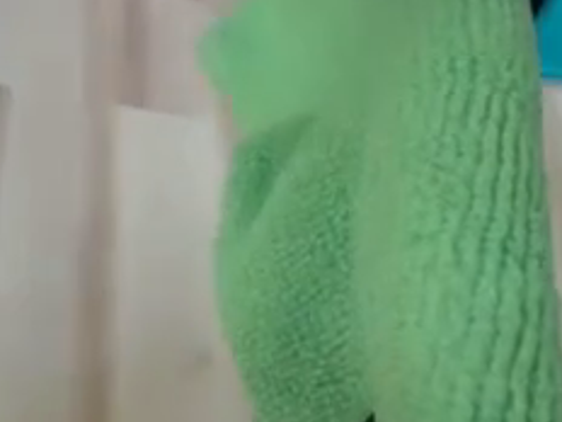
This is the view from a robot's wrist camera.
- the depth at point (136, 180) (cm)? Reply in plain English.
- Point (136, 180) appears at a camera distance of 32.6 centimeters.
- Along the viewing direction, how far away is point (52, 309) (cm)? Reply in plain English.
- The estimated depth of point (52, 309) from the camera is 28.7 centimeters.
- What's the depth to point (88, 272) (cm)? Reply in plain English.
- The distance between the lens and point (88, 272) is 29.9 centimeters.
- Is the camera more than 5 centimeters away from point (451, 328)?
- yes
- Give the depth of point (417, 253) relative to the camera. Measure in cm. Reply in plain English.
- From where the picture was taken, point (417, 253) is about 8.2 centimeters away.
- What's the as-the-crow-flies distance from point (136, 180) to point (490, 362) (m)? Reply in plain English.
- The distance separating point (136, 180) and point (490, 362) is roughly 0.266 meters.
